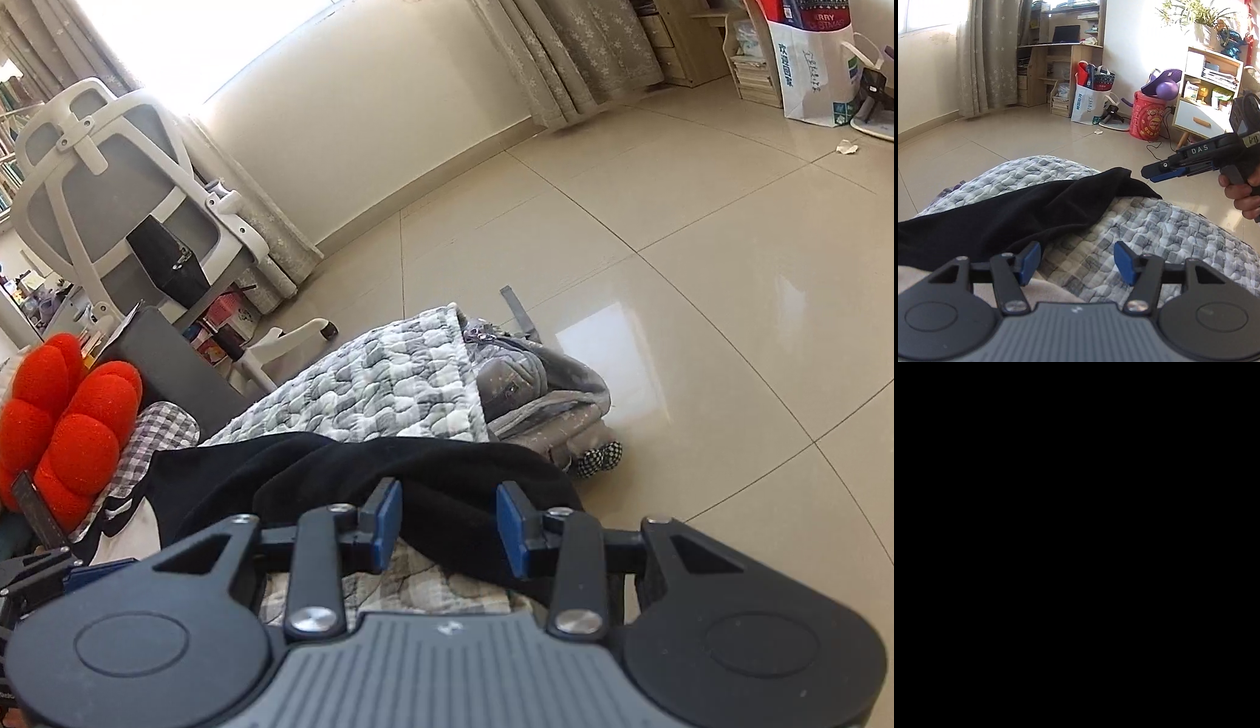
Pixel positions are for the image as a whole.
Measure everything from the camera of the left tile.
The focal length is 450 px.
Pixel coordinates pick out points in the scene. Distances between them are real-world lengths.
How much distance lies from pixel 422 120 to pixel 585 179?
97.7cm

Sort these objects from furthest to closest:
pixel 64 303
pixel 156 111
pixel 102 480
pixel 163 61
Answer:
pixel 163 61, pixel 64 303, pixel 156 111, pixel 102 480

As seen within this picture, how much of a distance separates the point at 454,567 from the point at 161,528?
0.298 m

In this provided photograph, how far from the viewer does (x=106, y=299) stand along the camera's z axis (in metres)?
0.907

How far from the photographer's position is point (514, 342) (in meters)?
0.603

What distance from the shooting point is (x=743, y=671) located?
0.038 metres

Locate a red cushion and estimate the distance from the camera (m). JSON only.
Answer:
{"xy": [67, 421], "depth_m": 0.541}

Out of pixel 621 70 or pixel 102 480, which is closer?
pixel 102 480

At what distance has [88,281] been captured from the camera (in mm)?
861

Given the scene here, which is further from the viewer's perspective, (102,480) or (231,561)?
(102,480)

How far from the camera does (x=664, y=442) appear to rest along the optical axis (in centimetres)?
58.9

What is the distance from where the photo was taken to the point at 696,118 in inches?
49.85

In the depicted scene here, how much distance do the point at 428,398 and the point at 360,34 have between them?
208.9 cm

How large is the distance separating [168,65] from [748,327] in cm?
251.9

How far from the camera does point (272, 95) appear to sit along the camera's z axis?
5.725ft

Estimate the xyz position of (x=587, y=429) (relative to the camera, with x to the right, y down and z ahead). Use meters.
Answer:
(0.190, 0.089, 0.585)

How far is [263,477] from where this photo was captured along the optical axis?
0.868ft

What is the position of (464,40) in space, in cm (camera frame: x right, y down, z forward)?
(8.2, -148.0, 168.6)
